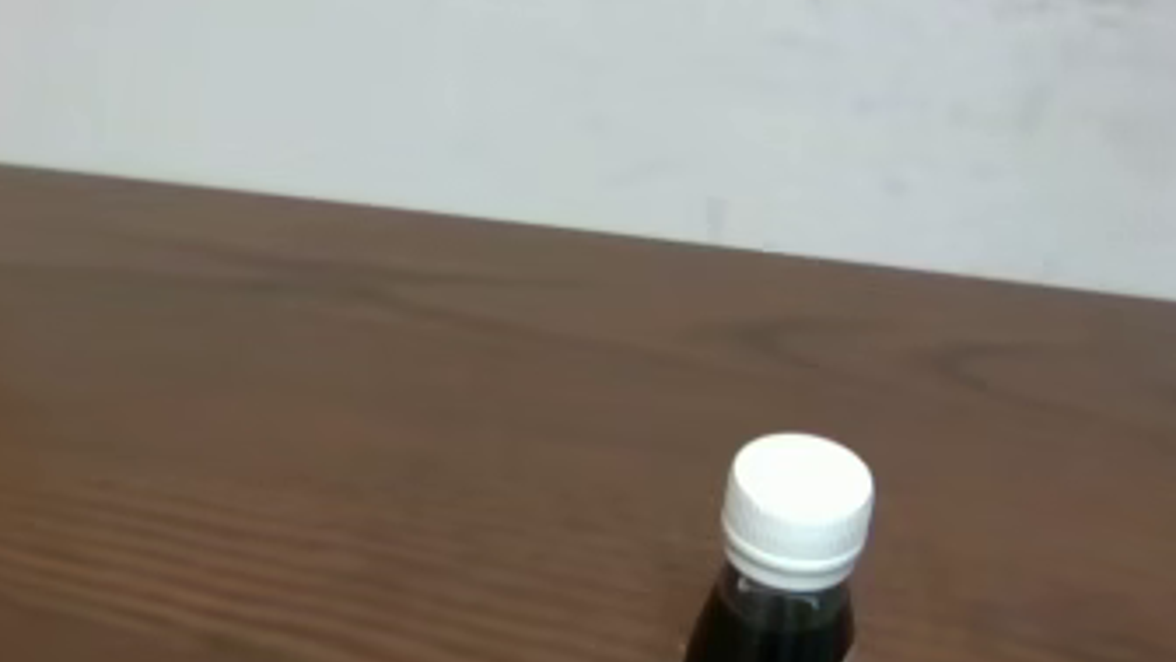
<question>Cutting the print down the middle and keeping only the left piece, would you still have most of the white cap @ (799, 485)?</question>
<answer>no</answer>
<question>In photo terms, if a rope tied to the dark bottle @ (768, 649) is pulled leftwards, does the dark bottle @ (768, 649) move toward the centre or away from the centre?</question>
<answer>toward the centre</answer>
